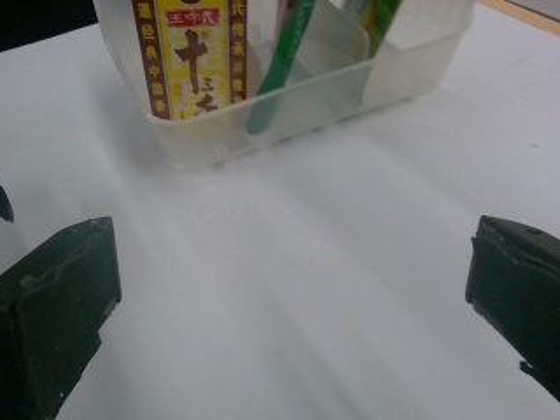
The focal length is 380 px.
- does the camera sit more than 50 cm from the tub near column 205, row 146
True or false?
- false
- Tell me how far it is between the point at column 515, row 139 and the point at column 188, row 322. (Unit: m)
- ~0.240 m
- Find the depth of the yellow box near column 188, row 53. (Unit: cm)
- ~20.6 cm
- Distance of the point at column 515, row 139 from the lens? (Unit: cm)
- ~26.1 cm
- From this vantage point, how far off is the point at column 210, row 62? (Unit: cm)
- ~21.3 cm
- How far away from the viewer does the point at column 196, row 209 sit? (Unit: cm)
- ~23.3 cm
